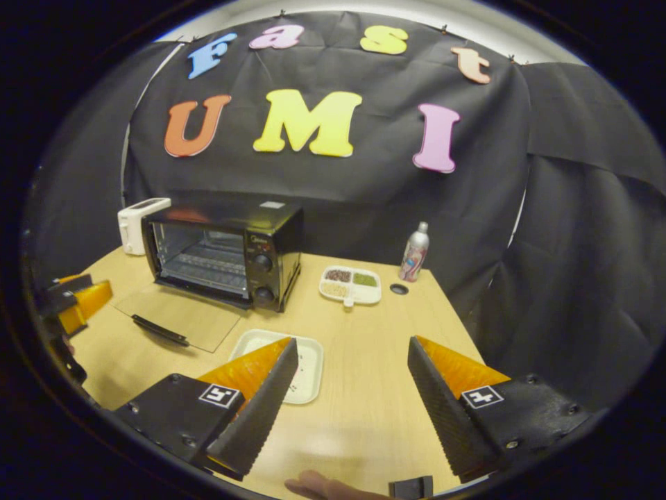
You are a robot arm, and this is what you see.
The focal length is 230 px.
Using depth, how far is the spot at (161, 255) from the white plate at pixel (316, 361), in cm? Use a full sentence.
Answer:
The spot at (161, 255) and the white plate at pixel (316, 361) sit about 45.2 cm from each other.
What's the 3D distance the spot at (165, 225) to the spot at (270, 265), in cm? Use a full sentence.
Answer:
The spot at (165, 225) and the spot at (270, 265) sit about 31.3 cm from each other.
What is the depth value of the white plate at pixel (316, 361), in cm? Use a full sentence.
Answer:
From where the picture was taken, the white plate at pixel (316, 361) is about 33.8 cm away.
Say whether the spot at (165, 225) sits closer to the lens than the spot at (370, 151) does.
Answer:
yes
camera to the spot at (272, 239) distance pls
In cm, please. Use a full sentence.
Answer:
The camera is separated from the spot at (272, 239) by 36.9 cm.
